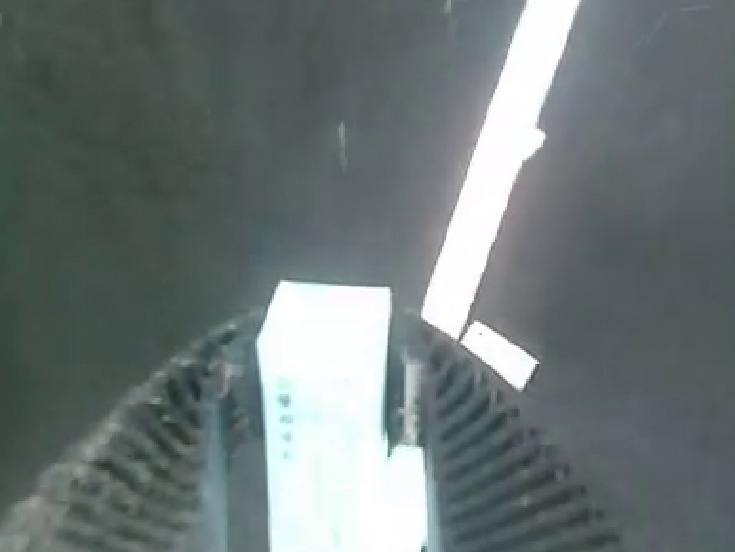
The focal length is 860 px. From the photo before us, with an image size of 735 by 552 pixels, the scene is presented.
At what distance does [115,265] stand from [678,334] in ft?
0.513

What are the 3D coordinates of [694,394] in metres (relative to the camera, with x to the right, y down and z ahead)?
(0.094, 0.034, 0.249)

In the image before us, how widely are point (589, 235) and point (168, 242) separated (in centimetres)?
11.4

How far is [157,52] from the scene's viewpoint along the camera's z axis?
0.716 feet

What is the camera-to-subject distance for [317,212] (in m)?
0.229

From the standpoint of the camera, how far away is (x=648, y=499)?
0.252 metres

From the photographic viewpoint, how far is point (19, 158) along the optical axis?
21.8 cm

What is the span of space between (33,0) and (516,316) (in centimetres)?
15.0

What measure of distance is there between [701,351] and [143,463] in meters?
0.189

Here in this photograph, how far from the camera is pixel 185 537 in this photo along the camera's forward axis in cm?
9.2

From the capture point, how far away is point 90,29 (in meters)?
0.216

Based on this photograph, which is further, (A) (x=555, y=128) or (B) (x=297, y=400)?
(A) (x=555, y=128)

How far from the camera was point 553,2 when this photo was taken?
0.749 ft

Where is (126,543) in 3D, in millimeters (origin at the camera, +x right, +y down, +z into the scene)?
(-25, 27, 91)

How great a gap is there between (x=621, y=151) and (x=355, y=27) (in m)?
0.081

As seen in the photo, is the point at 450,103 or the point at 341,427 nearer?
the point at 341,427

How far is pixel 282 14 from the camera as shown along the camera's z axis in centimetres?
22.1

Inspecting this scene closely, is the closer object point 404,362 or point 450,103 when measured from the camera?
point 404,362

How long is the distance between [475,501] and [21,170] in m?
0.164

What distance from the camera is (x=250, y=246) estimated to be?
0.228m

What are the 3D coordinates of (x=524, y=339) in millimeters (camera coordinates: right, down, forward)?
(44, 18, 241)
